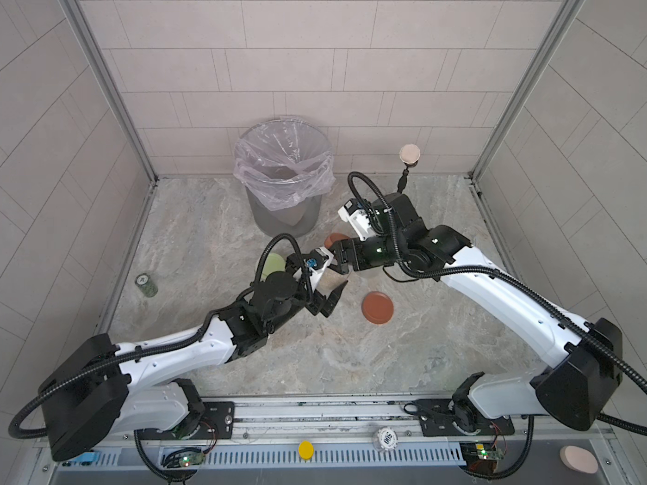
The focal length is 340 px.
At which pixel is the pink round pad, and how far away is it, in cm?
(569, 455), 68.1 cm
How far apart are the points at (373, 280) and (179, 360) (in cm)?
60.9
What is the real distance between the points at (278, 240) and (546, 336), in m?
0.39
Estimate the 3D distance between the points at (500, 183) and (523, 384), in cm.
77.1
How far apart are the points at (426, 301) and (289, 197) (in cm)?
46.5
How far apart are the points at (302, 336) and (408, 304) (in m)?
0.30
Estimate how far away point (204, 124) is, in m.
1.11
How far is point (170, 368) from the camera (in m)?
0.48
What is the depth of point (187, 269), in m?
0.98
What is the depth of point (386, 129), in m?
1.12
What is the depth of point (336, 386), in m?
0.79
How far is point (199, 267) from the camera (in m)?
0.99
